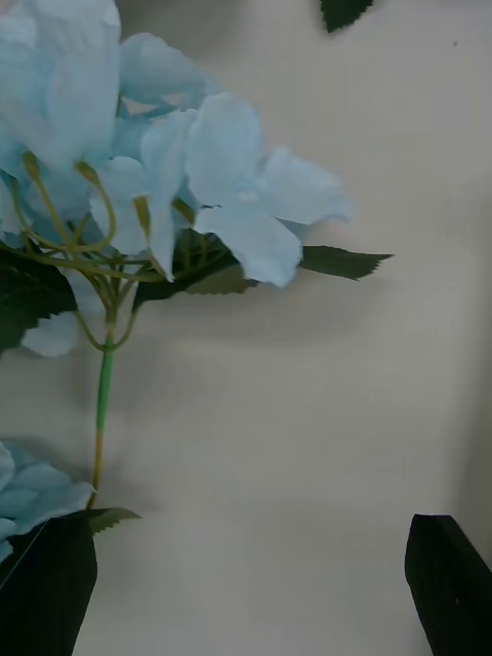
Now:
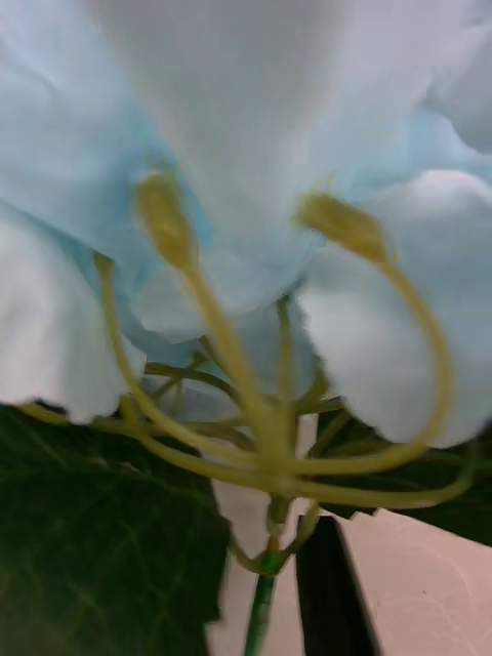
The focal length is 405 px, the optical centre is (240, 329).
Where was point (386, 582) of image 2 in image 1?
[186, 383]
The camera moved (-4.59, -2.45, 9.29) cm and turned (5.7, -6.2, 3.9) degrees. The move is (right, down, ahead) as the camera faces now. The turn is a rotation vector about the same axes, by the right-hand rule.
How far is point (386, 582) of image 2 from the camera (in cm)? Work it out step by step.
In image 1: (186, 383)
Lens distortion: small
With the camera's turn undone = (186, 383) rotated by (-5.7, 6.2, -3.9) degrees = (235, 426)
Parallax in y = 426 - 582 = -156 px
Pixels from centre = 426 - 329 = 97 px
Depth = (focal length * move down - pixels from centre * move ahead) / parallax = (405 * (-2.45) - 97 * 9.29) / (-156) = (-992.25 - 901.13) / (-156) = -1893.38 / (-156) = 12.1 cm
